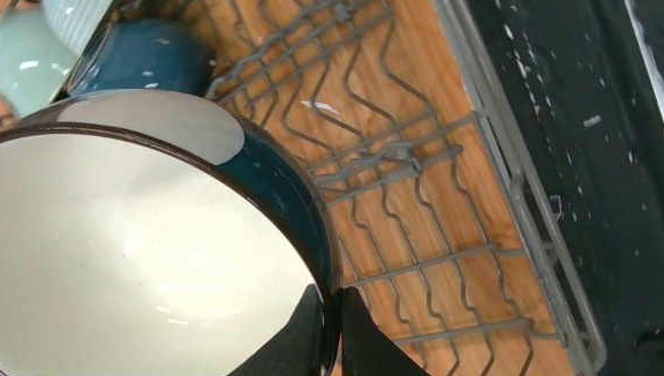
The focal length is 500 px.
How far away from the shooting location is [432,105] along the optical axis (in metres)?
0.340

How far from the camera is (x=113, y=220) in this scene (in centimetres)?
16.8

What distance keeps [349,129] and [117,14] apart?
193 millimetres

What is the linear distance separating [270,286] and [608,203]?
23.0cm

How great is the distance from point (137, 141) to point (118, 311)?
0.092 meters

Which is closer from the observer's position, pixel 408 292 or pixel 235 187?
pixel 235 187

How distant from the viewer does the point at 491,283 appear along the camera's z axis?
0.350 meters

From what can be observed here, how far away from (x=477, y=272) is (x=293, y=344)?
0.943 ft

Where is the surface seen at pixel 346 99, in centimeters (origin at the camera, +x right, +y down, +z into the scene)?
(1.1, -6.5, 37.5)

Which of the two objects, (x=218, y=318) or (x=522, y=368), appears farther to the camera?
(x=522, y=368)

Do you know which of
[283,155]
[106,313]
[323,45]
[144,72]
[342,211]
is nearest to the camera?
[283,155]

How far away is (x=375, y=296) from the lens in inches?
16.13

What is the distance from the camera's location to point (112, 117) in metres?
0.115

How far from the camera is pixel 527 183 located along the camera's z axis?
0.320m

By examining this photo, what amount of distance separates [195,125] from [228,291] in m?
0.075

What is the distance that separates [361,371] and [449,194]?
285 millimetres

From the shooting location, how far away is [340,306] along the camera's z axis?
0.117 m

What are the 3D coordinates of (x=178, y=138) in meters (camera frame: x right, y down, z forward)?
(-0.034, -0.011, 0.112)

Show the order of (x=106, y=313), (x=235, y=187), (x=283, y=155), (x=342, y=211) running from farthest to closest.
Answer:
(x=342, y=211) → (x=106, y=313) → (x=283, y=155) → (x=235, y=187)

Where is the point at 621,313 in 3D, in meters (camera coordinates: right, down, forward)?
(0.185, 0.080, 0.310)

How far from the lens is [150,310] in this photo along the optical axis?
0.178 meters

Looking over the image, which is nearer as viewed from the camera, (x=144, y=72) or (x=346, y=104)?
(x=144, y=72)

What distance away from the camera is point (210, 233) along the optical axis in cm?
17.0
